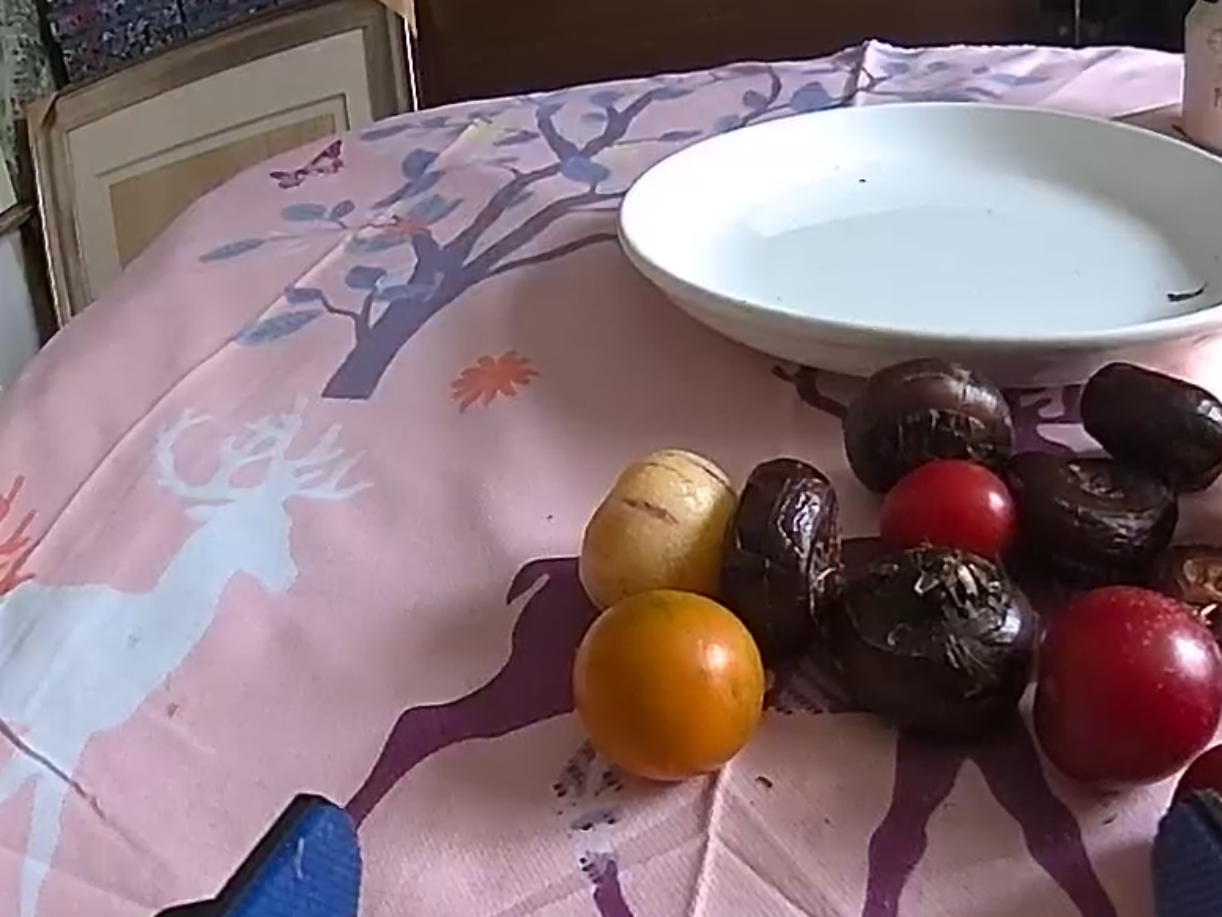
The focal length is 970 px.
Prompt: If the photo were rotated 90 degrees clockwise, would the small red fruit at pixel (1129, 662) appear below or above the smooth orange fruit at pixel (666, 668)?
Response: Below

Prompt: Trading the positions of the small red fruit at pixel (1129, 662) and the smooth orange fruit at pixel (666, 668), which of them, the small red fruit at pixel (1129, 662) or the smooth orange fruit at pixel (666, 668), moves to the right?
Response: The smooth orange fruit

